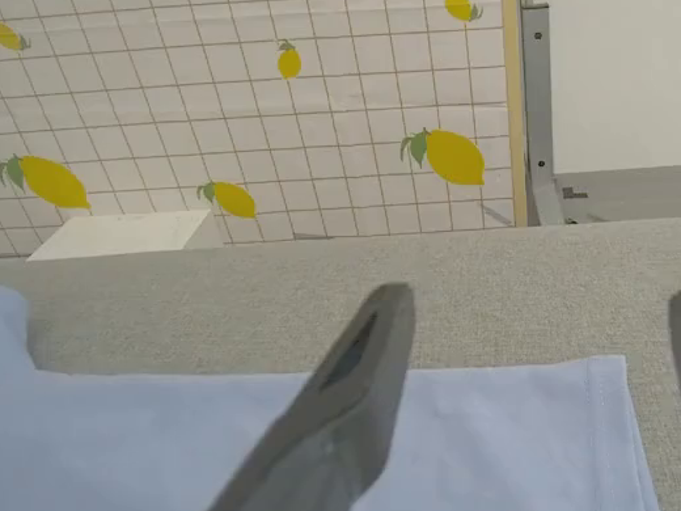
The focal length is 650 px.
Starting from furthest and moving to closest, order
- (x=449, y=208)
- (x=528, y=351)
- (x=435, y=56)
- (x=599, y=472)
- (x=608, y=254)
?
(x=449, y=208), (x=435, y=56), (x=608, y=254), (x=528, y=351), (x=599, y=472)

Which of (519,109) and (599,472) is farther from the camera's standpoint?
(519,109)

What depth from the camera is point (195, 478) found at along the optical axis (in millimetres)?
297

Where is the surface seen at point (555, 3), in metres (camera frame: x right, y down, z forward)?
(0.325, -0.389, 0.945)

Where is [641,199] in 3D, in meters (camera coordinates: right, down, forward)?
(0.553, -0.103, 1.118)

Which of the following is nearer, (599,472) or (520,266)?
(599,472)

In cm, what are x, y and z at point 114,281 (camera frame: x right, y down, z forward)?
(-14.4, 1.7, 48.1)

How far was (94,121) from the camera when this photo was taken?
1025 millimetres

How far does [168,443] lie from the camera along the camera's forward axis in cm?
31.9

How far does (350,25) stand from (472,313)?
61.0cm

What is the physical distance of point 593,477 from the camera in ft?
0.818

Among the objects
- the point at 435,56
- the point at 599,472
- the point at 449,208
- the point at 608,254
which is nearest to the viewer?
the point at 599,472

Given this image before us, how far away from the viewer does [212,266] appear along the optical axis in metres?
0.479

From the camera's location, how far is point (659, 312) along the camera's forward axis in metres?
0.329

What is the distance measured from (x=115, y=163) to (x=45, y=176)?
11.5 cm

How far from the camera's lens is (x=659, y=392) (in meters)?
0.280

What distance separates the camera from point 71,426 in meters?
0.348

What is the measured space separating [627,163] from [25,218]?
3.212 ft

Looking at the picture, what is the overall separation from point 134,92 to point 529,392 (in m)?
0.831

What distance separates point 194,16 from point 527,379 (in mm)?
760

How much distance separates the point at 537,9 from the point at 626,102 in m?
0.227

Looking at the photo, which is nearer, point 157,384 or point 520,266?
point 157,384

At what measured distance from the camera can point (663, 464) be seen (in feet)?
0.814
